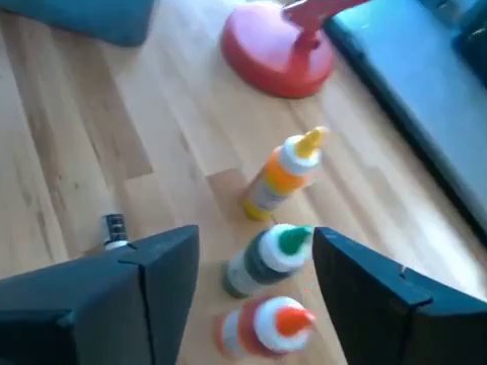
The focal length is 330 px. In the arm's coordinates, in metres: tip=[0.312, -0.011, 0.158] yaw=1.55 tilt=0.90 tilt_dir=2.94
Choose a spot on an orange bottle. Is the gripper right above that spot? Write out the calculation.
Orange bottle: at (294, 158)
Spot straight below the gripper: (192, 315)
Gap right in the image ≈ 0.055 m
Gap up in the image ≈ 0.094 m
Image right, in the arm's axes = (cos(yaw), sin(yaw)) = (cos(1.55), sin(1.55)) = (0.021, 1.000)
Image up, in the arm's axes = (-sin(yaw), cos(yaw)) = (-1.000, 0.021)
Move = gap right · image right + gap up · image up = 0.055 · (0.021, 1.000) + 0.094 · (-1.000, 0.021) = (-0.093, 0.057) m
New position = tip + move = (0.312, -0.011) + (-0.093, 0.057) = (0.219, 0.046) m
Distance to move = √((-0.093)² + 0.057²) = 0.109 m
Lined up (within 0.02 m)? 0.109 ≥ 0.02, so no
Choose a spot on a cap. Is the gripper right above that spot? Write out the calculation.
Cap: at (294, 237)
Spot straight below the gripper: (192, 315)
Gap right in the image ≈ 0.044 m
Gap up in the image ≈ 0.030 m
Image right, in the arm's axes = (cos(yaw), sin(yaw)) = (cos(1.55), sin(1.55)) = (0.021, 1.000)
Image up, in the arm's axes = (-sin(yaw), cos(yaw)) = (-1.000, 0.021)
Move = gap right · image right + gap up · image up = 0.044 · (0.021, 1.000) + 0.030 · (-1.000, 0.021) = (-0.029, 0.045) m
New position = tip + move = (0.312, -0.011) + (-0.029, 0.045) = (0.283, 0.034) m
Distance to move = √((-0.029)² + 0.045²) = 0.054 m
Lined up (within 0.02 m)? 0.054 ≥ 0.02, so no
